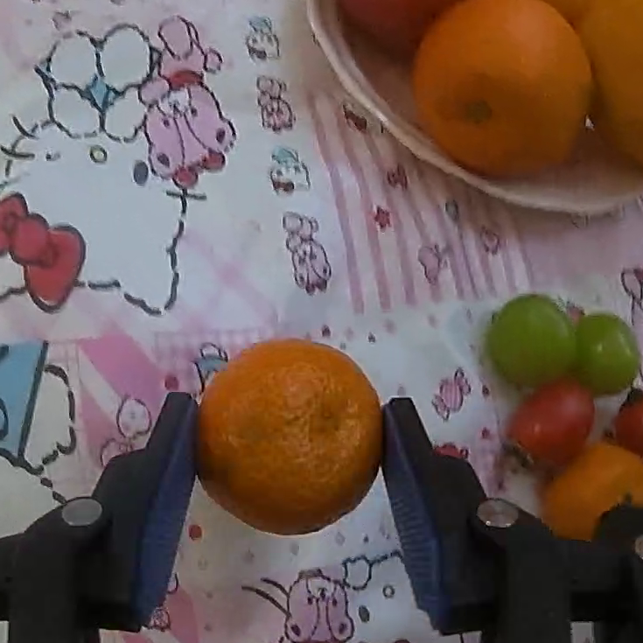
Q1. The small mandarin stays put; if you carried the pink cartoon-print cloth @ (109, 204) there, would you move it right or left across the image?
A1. right

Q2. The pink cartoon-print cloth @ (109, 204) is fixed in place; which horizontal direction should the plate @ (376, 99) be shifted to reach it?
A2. left

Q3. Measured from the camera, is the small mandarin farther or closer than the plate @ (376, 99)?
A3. closer

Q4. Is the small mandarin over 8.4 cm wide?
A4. no

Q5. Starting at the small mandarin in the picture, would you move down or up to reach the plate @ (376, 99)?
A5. up

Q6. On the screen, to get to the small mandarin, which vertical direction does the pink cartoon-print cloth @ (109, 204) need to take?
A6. down

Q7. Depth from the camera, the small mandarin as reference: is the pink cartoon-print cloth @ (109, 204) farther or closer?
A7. farther

